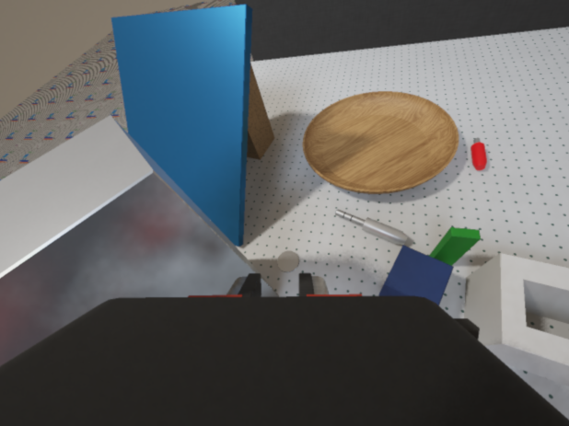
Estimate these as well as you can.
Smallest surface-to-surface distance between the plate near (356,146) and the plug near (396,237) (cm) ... 2.0
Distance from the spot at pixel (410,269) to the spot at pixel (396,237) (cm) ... 4.2
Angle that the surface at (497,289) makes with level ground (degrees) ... 88
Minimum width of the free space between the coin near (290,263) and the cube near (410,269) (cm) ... 7.1
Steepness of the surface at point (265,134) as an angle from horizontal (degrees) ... 90
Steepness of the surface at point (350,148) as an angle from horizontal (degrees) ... 0
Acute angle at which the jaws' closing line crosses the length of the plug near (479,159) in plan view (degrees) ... 74
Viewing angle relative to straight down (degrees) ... 36
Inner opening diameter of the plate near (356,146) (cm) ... 15.3
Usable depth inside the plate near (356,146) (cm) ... 1.7
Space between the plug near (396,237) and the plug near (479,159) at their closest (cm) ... 10.3
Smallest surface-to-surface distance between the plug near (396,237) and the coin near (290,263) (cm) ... 5.4
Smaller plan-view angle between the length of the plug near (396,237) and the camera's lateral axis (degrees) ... 35
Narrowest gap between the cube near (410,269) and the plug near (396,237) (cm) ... 1.4
